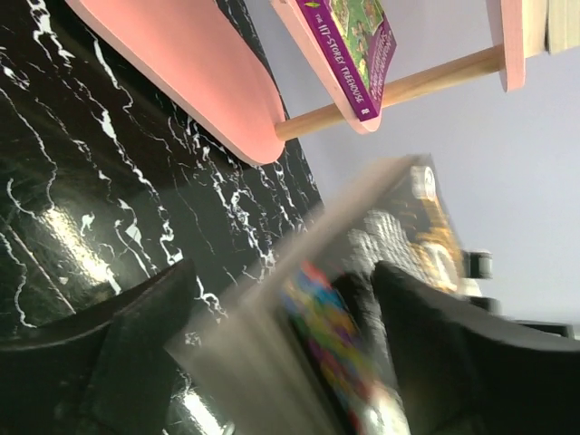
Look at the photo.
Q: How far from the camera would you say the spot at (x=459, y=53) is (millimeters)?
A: 555 millimeters
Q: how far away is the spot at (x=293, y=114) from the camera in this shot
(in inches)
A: 27.5 inches
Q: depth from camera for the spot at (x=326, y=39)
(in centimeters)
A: 33.1 centimeters
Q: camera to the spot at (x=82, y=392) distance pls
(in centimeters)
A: 6.7 centimeters
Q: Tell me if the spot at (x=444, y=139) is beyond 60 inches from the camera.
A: no
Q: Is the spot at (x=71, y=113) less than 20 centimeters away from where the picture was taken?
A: no
